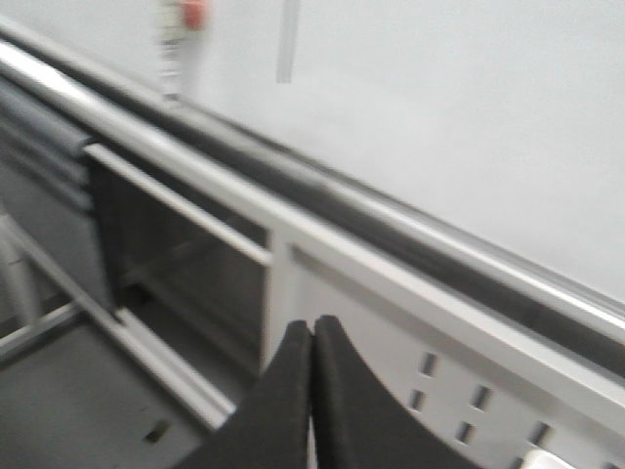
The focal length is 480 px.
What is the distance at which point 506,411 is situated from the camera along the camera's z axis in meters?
0.309

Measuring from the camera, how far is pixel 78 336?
1.269m

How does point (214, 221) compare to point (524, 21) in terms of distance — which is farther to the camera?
point (214, 221)

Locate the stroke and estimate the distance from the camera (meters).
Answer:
(286, 39), 0.290 meters

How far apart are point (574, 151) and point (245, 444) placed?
20.7 cm

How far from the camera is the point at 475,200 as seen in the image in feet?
0.835

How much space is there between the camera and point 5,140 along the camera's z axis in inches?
27.66

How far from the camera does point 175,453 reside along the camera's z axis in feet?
3.391

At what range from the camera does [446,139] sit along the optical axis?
24.9 cm

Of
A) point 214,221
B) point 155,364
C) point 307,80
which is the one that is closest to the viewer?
point 307,80

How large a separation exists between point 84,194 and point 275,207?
0.344 meters

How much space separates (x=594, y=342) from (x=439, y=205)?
0.110 metres

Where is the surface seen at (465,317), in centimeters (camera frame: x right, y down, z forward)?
(8.9, 5.5, 28.5)

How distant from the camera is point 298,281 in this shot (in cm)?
39.7

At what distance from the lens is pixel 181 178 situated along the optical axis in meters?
0.434

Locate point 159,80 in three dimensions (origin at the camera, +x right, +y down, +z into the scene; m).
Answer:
(-0.129, -0.119, 0.397)

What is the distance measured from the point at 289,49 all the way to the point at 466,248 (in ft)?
0.517

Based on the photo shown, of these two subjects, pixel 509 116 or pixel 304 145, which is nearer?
pixel 509 116
